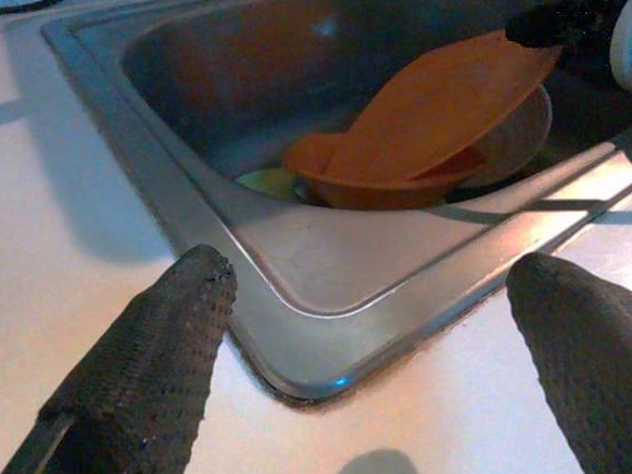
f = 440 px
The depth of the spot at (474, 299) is 14 cm.
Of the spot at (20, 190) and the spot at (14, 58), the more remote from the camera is the spot at (14, 58).
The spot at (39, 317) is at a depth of 16 cm.
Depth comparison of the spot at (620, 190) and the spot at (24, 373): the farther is the spot at (620, 190).
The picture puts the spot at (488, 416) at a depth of 12 cm.
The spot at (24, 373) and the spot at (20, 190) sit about 11 cm from each other.
